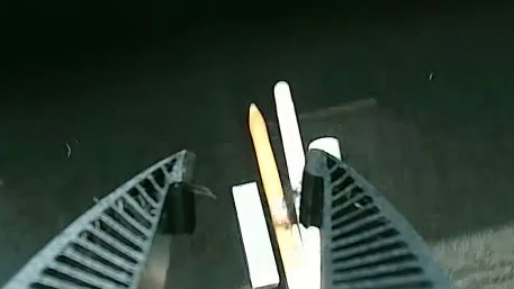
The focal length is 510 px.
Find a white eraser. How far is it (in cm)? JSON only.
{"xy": [252, 238], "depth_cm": 30.3}
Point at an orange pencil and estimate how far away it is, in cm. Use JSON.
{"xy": [268, 173], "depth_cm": 32.0}
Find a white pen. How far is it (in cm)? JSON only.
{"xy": [290, 135], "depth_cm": 33.0}
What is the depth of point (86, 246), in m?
0.10
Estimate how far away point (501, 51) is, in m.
0.35
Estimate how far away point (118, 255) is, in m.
0.10
